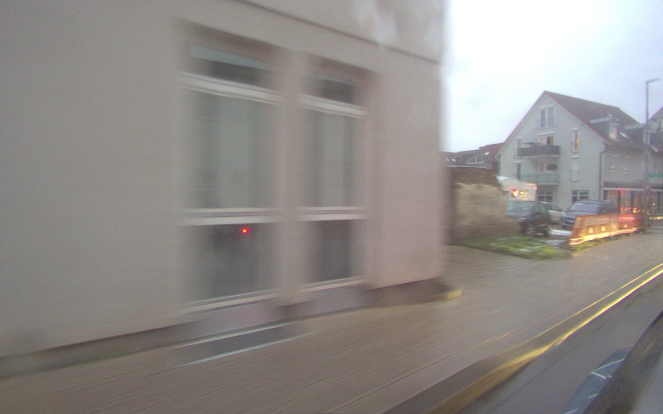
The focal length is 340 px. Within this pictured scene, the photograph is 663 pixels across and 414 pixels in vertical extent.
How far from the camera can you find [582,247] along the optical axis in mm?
11400

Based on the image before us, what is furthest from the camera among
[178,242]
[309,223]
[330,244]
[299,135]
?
[330,244]

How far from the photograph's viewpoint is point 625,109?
135 feet

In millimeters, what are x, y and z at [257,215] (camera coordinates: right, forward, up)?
(-755, 3736, -125)

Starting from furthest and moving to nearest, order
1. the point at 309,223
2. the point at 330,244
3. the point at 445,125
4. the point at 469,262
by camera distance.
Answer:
the point at 469,262
the point at 445,125
the point at 330,244
the point at 309,223

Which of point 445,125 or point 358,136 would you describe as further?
point 445,125

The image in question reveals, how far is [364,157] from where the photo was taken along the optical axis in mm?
4489

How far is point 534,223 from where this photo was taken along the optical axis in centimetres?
1313

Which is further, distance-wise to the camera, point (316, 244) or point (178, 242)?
point (316, 244)

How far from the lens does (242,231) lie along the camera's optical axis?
12.7 feet

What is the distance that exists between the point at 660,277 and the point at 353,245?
7291 mm

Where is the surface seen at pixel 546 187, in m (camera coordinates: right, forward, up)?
(23.50, 36.67, 1.63)

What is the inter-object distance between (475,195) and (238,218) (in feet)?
30.4

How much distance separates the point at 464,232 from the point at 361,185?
24.2ft

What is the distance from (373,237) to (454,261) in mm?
4383

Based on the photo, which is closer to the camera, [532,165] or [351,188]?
[351,188]

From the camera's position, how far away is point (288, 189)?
371 cm

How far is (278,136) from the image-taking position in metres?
3.80

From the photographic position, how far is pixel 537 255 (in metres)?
9.09

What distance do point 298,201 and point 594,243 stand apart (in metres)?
13.2

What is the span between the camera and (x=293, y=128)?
370 centimetres

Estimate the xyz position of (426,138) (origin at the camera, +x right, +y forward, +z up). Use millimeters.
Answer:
(1389, 4799, 865)

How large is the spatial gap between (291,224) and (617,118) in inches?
1587
